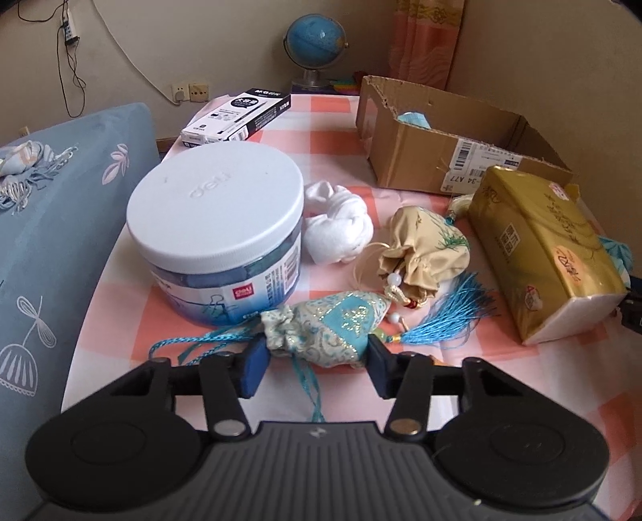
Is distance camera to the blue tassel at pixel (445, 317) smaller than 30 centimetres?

yes

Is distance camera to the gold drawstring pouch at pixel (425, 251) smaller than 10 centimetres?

no

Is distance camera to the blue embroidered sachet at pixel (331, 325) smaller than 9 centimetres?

no

